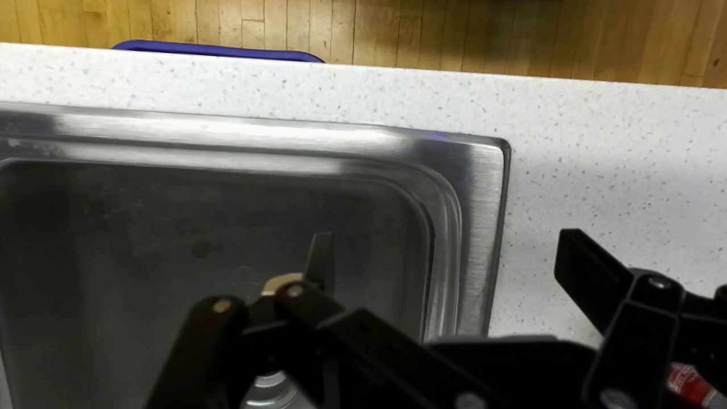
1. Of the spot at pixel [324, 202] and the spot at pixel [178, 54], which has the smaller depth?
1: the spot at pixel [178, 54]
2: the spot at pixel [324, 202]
1
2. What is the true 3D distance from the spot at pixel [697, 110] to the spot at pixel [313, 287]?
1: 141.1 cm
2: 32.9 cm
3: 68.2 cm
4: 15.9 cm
2
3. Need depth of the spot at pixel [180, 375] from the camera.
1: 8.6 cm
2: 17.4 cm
1
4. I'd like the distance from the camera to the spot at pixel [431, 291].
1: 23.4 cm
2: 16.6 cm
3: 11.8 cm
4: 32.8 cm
4
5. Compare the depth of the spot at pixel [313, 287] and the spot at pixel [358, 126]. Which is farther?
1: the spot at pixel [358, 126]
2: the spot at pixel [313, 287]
1
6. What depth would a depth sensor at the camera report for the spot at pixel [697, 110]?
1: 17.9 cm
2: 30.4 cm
2
